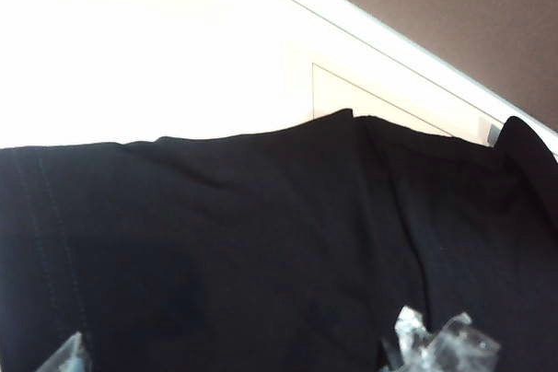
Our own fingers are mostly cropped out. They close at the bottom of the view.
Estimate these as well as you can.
Estimate how much forward motion is left before the fingertips draw even with the dark fabric at pixel (238,271). Approximately 2 inches.
